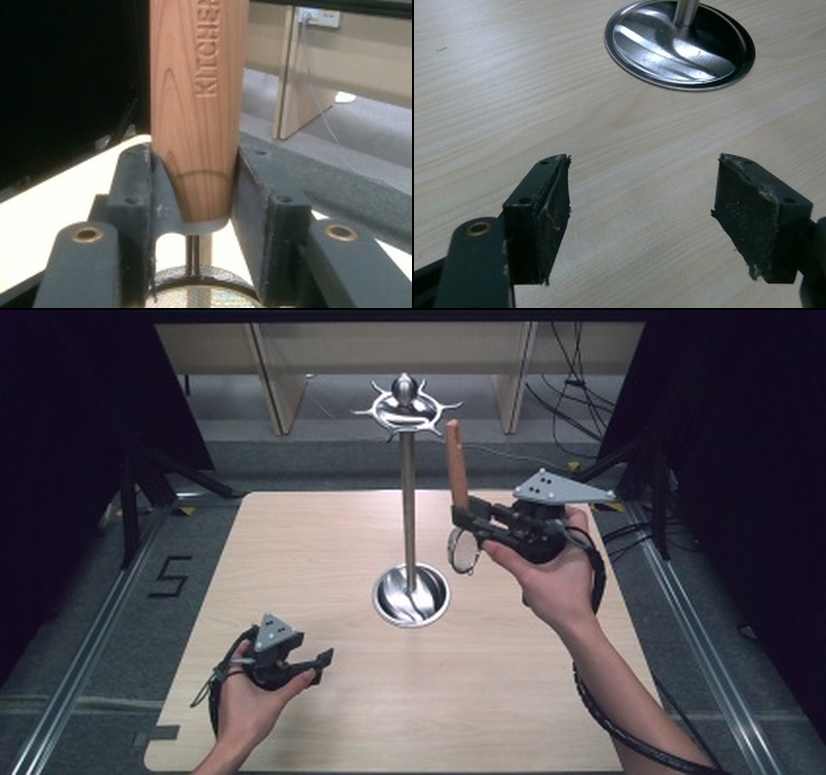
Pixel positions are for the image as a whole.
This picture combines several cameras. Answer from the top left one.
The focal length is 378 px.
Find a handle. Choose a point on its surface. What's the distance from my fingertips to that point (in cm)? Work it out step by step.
Where the fingertips would meet: pixel (188, 170), depth ≈ 11.2 cm
Handle: pixel (200, 71), depth ≈ 8.9 cm
Ahead = object depth − fingertip depth = 8.9 − 11.2 = -2.3 cm
Right of the fingertips ≈ 0.1 cm
Down from the fingertips ≈ -2.5 cm
Distance = √(ahead² + right² + down²) = √((-2.3)² + 0.1² + (-2.5)²) = 3.4 cm
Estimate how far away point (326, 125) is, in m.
2.075
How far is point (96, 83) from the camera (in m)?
1.466
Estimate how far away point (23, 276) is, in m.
0.466
